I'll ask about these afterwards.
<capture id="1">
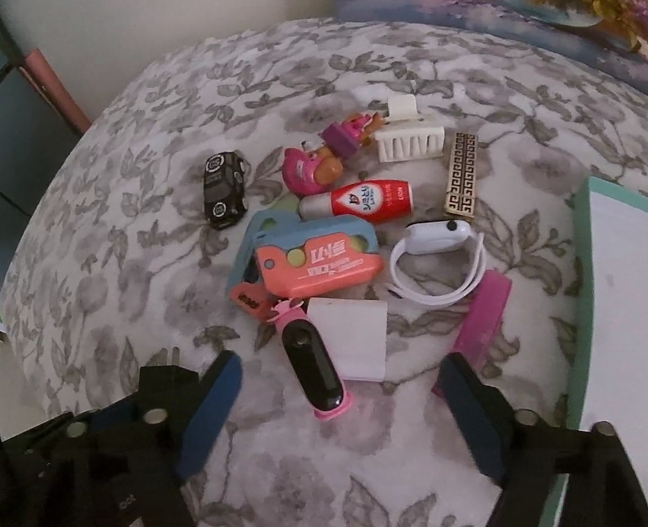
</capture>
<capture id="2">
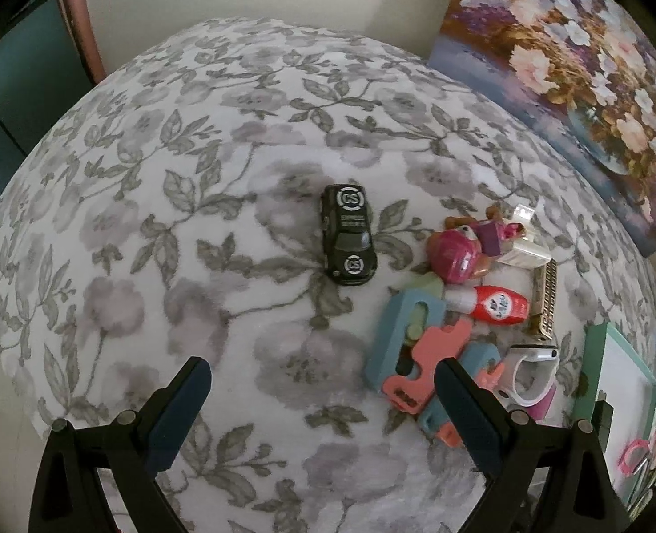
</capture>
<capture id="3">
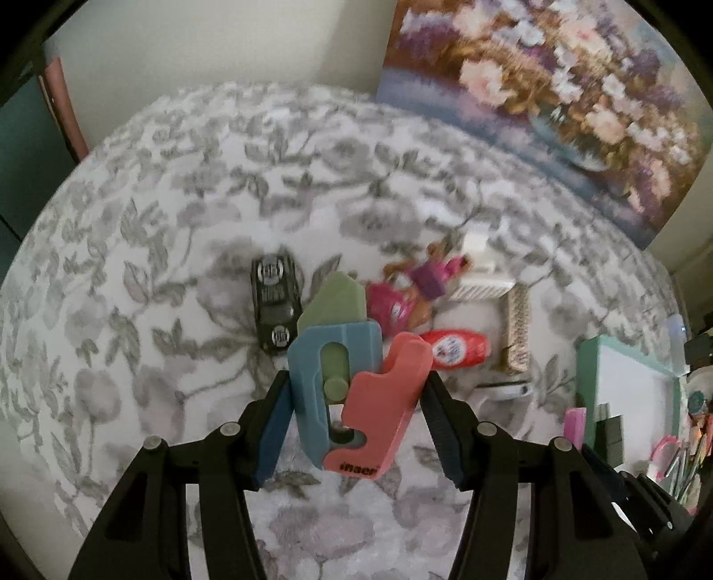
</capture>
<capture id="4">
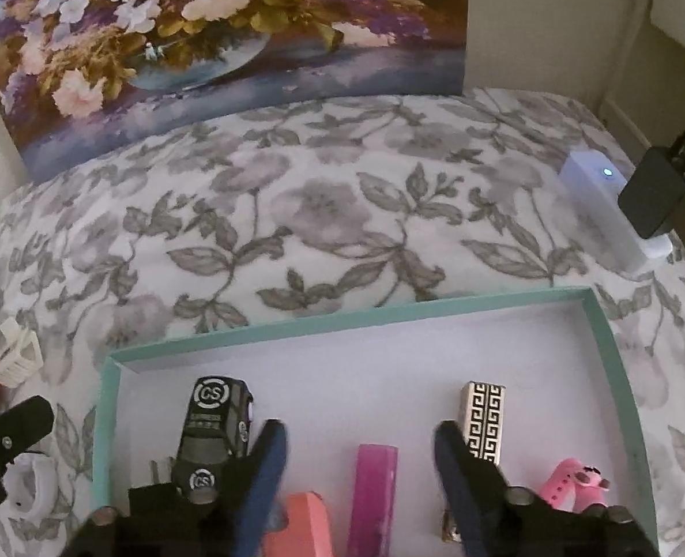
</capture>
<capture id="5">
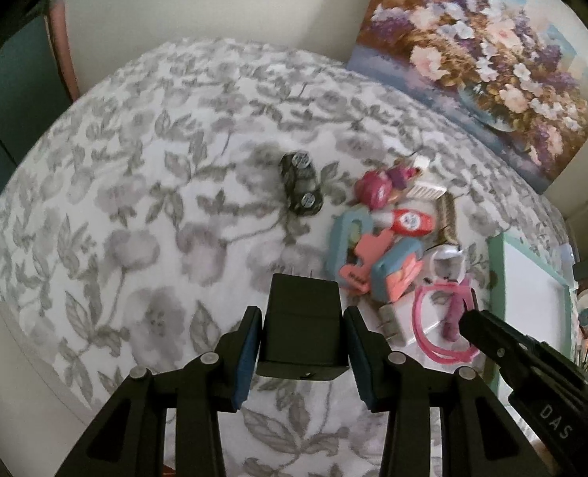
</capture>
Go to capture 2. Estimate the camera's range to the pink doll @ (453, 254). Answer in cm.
Approximately 16.3 cm
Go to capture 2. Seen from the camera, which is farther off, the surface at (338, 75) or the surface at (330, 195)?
The surface at (338, 75)
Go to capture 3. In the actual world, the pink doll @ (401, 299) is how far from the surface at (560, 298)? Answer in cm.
Approximately 19.3 cm
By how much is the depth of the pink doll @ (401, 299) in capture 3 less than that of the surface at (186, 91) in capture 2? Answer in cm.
8.9 cm
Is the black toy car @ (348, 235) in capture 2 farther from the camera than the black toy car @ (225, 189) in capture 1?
No
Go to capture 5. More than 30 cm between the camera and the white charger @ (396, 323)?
No
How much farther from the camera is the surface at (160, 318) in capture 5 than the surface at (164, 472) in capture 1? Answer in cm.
12.4 cm
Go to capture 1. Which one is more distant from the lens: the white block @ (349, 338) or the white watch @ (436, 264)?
The white watch
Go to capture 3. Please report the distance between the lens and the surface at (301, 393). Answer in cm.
Approximately 10.5 cm
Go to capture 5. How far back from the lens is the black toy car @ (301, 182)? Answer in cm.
Approximately 23.0 cm
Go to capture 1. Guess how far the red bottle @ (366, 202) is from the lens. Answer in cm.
Approximately 19.2 cm
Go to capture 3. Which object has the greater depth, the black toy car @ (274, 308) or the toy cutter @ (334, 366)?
The black toy car
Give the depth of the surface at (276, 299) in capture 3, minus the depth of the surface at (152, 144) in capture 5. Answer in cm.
-8.9 cm
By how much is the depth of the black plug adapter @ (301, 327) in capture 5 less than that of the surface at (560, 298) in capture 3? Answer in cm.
11.7 cm
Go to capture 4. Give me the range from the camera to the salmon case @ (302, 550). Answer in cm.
Approximately 12.0 cm
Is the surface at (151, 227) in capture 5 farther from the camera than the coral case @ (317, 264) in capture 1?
Yes
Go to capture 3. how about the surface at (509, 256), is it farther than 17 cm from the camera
Yes
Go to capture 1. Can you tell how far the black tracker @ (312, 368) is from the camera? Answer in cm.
Approximately 13.0 cm
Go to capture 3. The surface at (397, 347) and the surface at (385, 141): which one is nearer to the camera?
The surface at (397, 347)
